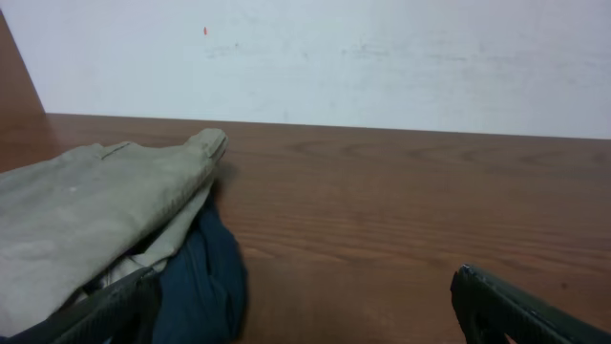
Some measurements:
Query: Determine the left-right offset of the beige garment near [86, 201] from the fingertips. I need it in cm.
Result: left: 18.4 cm
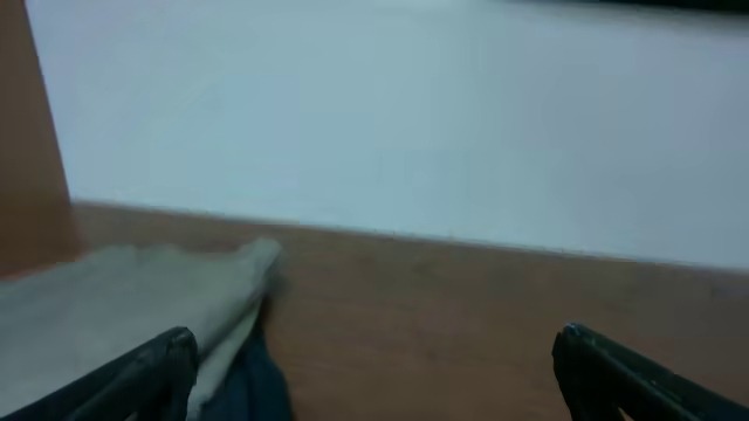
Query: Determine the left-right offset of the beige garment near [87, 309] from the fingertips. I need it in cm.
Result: left: 25.8 cm
